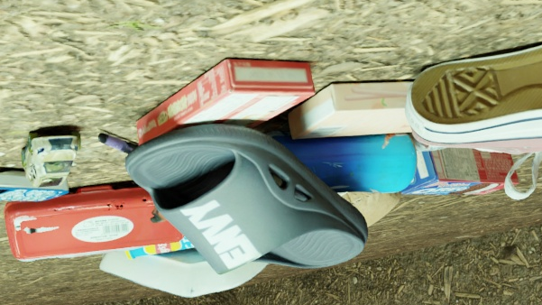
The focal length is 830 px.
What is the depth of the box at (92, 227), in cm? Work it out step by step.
Opposite edges: (10, 249), (172, 225)
True size across the view ≈ 19.0 cm
Size in the image = √((172 - 10)² + (249 - 225)²) = 164 px
Distance from the camera = focal length · true size / size in the image = 830 · 19.0 / 164 = 96.2 cm
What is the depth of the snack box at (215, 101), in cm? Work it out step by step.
Opposite edges: (137, 121), (315, 91)
True size across the view ≈ 14.1 cm
Size in the image = √((315 - 137)² + (121 - 91)²) = 181 px
Distance from the camera = focal length · true size / size in the image = 830 · 14.1 / 181 = 64.7 cm
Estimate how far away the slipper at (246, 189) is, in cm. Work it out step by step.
Opposite edges: (126, 159), (363, 247)
True size across the view ≈ 21.3 cm
Size in the image = √((363 - 126)² + (247 - 159)²) = 253 px
Distance from the camera = focal length · true size / size in the image = 830 · 21.3 / 253 = 69.9 cm
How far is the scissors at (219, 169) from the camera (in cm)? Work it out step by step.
Opposite edges: (133, 177), (290, 155)
True size across the view ≈ 16.3 cm
Size in the image = √((290 - 133)² + (177 - 155)²) = 159 px
Distance from the camera = focal length · true size / size in the image = 830 · 16.3 / 159 = 85.1 cm
